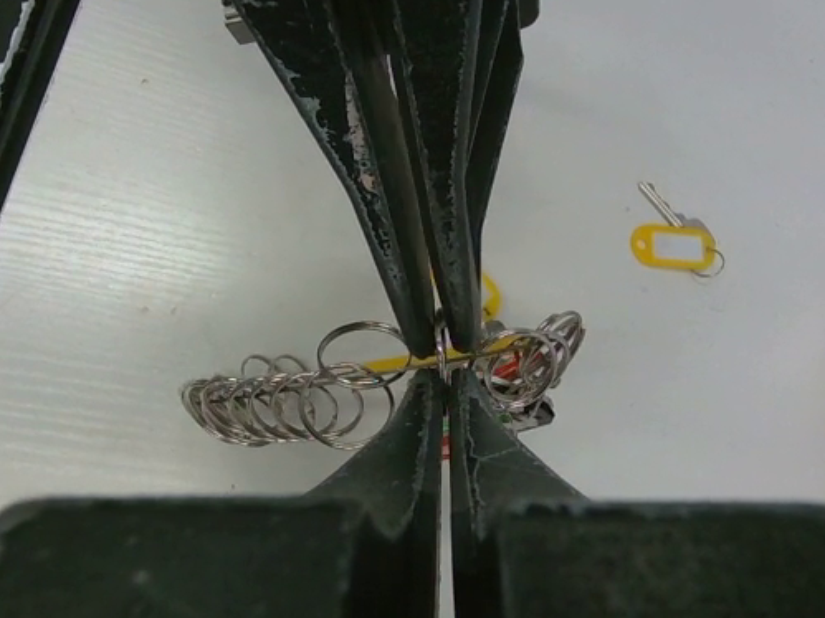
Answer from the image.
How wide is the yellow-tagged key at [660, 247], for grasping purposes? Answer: Roughly 2.2 centimetres
